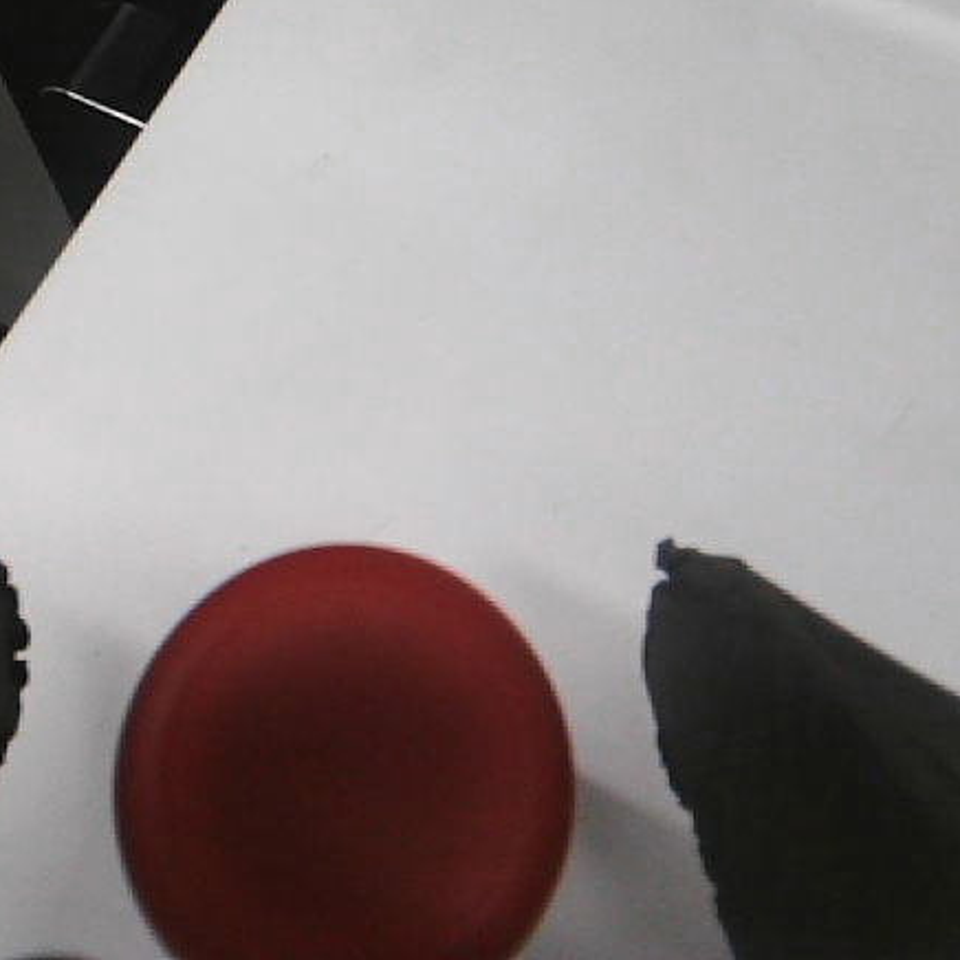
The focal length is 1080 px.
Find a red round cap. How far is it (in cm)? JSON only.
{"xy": [346, 749], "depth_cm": 9.2}
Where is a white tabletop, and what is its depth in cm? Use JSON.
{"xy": [551, 300], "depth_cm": 19.0}
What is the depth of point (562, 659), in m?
0.168
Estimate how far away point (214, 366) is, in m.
0.186
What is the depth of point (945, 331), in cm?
18.7
